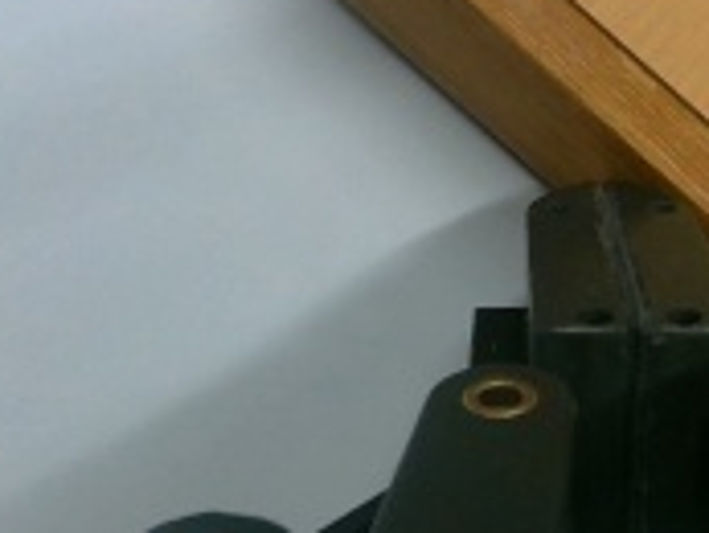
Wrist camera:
**Question:** how far away is point (x=211, y=170) from point (x=67, y=186)
I need it in m.
**Answer:** 0.020 m

**Question:** Can you estimate how far point (x=637, y=313) is from point (x=506, y=264)?
[1] 0.031 m
[2] 0.057 m
[3] 0.017 m
**Answer:** 2

**Question:** How far away from the viewer does point (x=506, y=264) sit?
[1] 0.278 m
[2] 0.141 m
[3] 0.551 m
**Answer:** 2

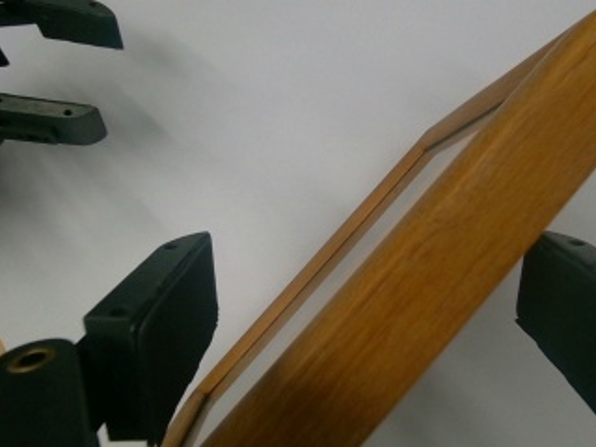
**Question:** how far away is point (x=393, y=140) from point (x=2, y=32)
[1] 0.677 m
[2] 0.337 m
**Answer:** 2

**Question:** Can you estimate how far point (x=118, y=367) is from point (x=23, y=311)?
[1] 0.139 m
[2] 0.667 m
[3] 0.395 m
[4] 0.235 m
**Answer:** 4

**Question:** How far away from the viewer does point (x=23, y=311) sit?
[1] 0.095 m
[2] 0.156 m
[3] 0.255 m
**Answer:** 3

